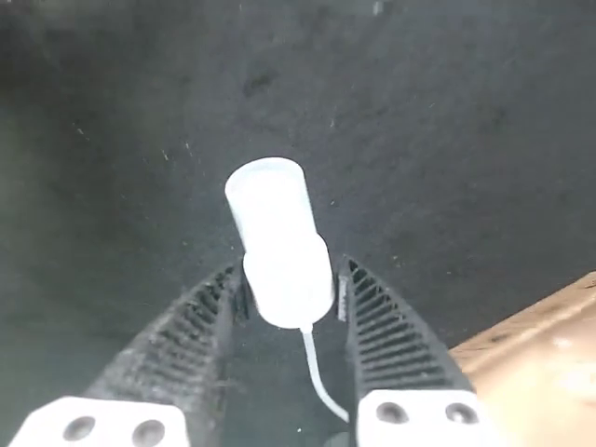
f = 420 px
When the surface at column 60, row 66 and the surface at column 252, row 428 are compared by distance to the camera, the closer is the surface at column 252, row 428.
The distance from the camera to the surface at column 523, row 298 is 22.8 centimetres.
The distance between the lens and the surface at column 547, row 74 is 27.1 centimetres.
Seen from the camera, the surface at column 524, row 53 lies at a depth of 27.4 centimetres.
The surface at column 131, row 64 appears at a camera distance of 24.8 centimetres.
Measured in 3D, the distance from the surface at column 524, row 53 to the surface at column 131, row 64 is 24.6 centimetres.
